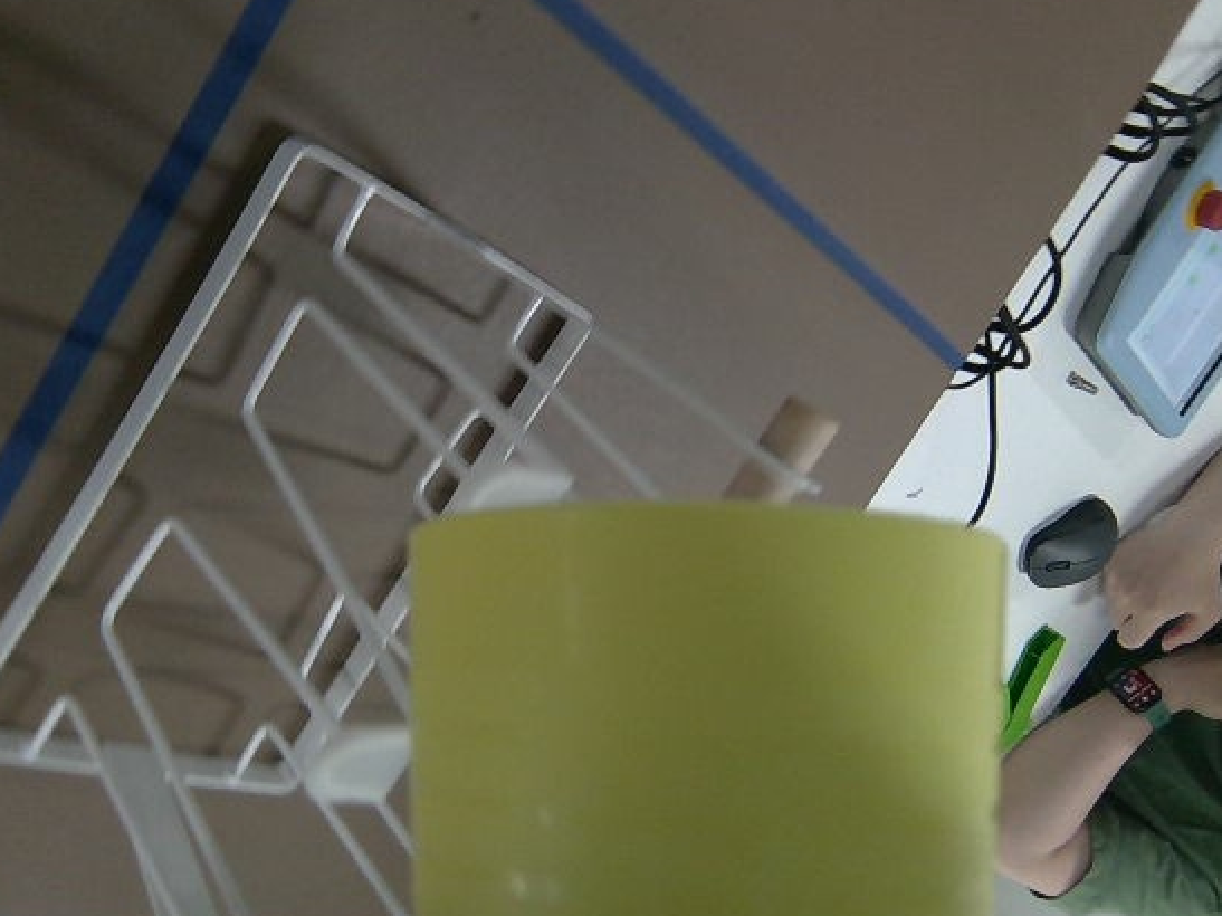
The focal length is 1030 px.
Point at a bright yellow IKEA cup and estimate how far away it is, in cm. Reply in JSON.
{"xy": [704, 722], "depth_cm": 10.7}
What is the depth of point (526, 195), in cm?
36.5
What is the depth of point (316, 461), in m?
0.36
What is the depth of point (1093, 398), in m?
0.86
